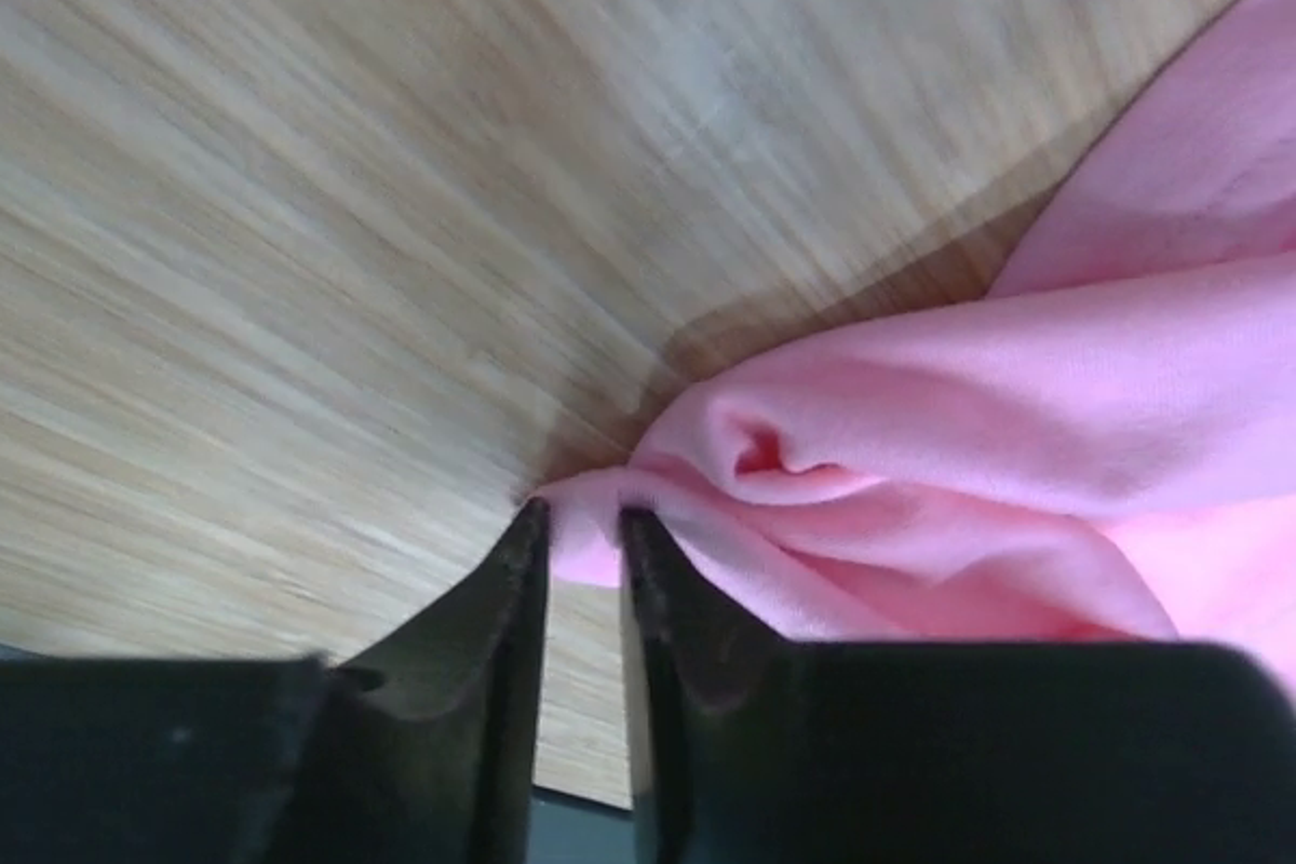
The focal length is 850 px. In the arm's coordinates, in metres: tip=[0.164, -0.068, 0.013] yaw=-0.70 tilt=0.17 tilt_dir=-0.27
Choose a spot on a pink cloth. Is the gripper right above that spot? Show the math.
Pink cloth: at (1053, 459)
Where the gripper would land: (586, 519)
Error right in the image ≈ 0.069 m
Error up in the image ≈ 0.025 m
Image right, in the arm's axes = (cos(yaw), sin(yaw)) = (cos(-0.70), sin(-0.70)) = (0.765, -0.644)
Image up, in the arm's axes = (-sin(yaw), cos(yaw)) = (0.644, 0.765)
Move = error right × image right + error up × image up = 0.069 × (0.765, -0.644) + 0.025 × (0.644, 0.765) = (0.069, -0.025) m
New position = tip + move = (0.164, -0.068) + (0.069, -0.025) = (0.233, -0.093) m
Length of the move = √(0.069² + (-0.025)²) = 0.073 m
Lined up (within 0.02 m)? 0.073 ≥ 0.02, so no
